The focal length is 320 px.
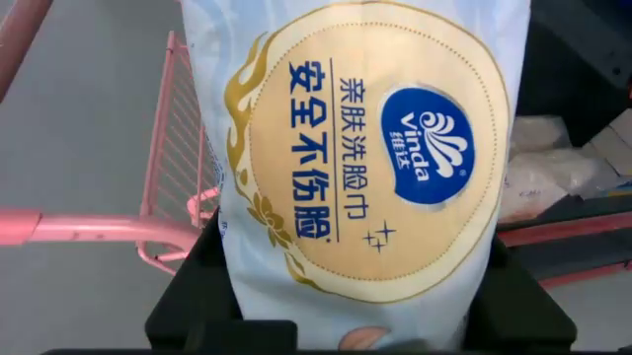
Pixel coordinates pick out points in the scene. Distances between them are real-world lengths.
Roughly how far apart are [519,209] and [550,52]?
0.317 metres

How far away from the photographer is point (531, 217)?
638 millimetres

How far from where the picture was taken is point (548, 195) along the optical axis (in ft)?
1.837

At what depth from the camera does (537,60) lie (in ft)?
2.097

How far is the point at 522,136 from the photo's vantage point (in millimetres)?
578

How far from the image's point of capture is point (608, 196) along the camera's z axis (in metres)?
0.711

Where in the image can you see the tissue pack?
(365, 148)

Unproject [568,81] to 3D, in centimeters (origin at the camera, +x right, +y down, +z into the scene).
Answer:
(55.5, -22.2, 70.1)

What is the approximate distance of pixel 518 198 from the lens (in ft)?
1.843

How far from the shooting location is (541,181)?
0.536 metres

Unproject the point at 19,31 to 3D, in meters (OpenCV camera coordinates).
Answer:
(-0.264, -0.135, 0.287)

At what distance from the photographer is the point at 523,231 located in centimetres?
64.5
